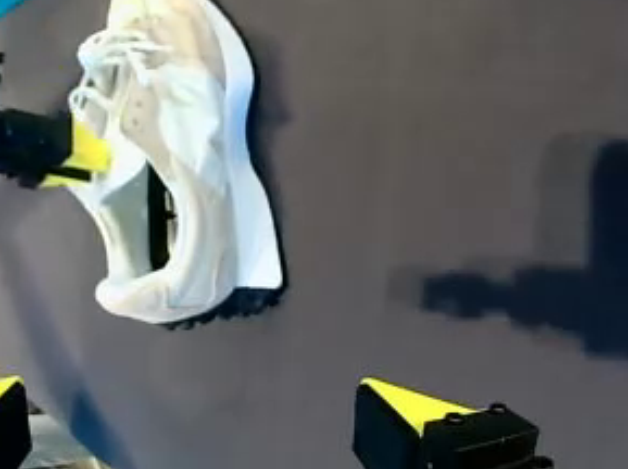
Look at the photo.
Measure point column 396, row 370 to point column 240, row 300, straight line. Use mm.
131
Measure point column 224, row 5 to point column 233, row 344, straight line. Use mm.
278
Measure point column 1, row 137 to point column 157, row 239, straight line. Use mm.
150
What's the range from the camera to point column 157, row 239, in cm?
32.4
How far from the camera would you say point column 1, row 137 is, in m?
0.193
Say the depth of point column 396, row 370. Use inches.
11.5
